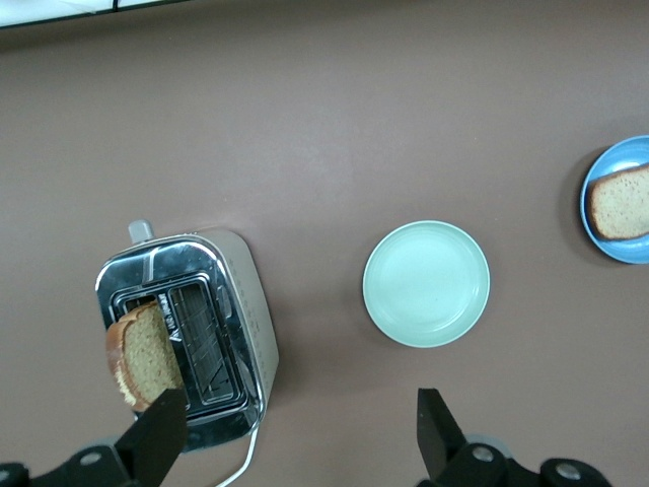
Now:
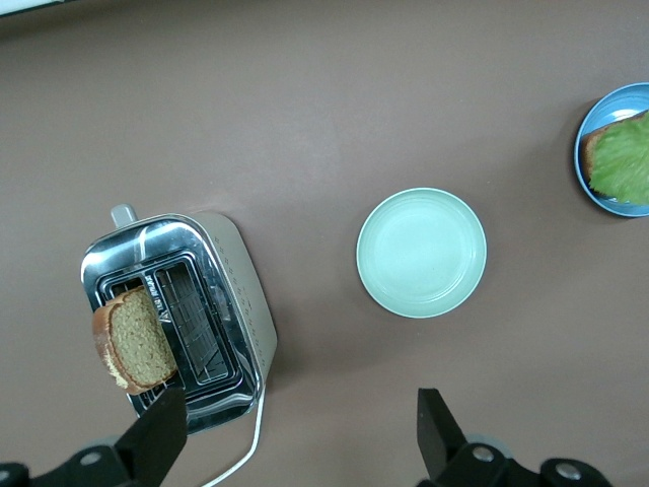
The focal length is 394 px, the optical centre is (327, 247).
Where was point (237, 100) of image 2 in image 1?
[258, 122]
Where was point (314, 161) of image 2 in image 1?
[328, 187]
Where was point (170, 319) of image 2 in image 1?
[181, 337]
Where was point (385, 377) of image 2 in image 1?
[382, 403]
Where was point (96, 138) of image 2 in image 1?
[116, 148]
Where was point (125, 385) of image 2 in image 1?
[133, 401]
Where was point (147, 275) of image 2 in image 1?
[161, 293]
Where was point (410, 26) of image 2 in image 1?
[431, 64]
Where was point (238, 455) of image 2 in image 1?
[231, 470]
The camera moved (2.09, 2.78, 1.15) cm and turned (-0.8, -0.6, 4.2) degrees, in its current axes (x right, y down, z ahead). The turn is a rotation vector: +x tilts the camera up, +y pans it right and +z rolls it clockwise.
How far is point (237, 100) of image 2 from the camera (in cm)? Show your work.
In image 1: (258, 122)
Lens distortion: small
Corrected for the turn = (258, 122) rotated by (0.8, 0.6, -4.2) degrees = (253, 121)
Shift in y = 121 − 100 = 21 px
Pixels from centre = 121 − 247 = -126 px
Depth = (focal length × move down − pixels from centre × move ahead) / shift = (394 × 2.78 − (-126) × 1.15) / 21 = (1095.32 − (-144.9)) / 21 = 1240.22 / 21 = 59.1 cm
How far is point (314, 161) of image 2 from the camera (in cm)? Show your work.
In image 1: (328, 187)
Lens distortion: small
Corrected for the turn = (328, 187) rotated by (0.8, 0.6, -4.2) degrees = (328, 181)
Shift in y = 181 − 161 = 20 px
Pixels from centre = 181 − 247 = -66 px
Depth = (focal length × move down − pixels from centre × move ahead) / shift = (394 × 2.78 − (-66) × 1.15) / 20 = (1095.32 − (-75.9)) / 20 = 1171.22 / 20 = 58.6 cm
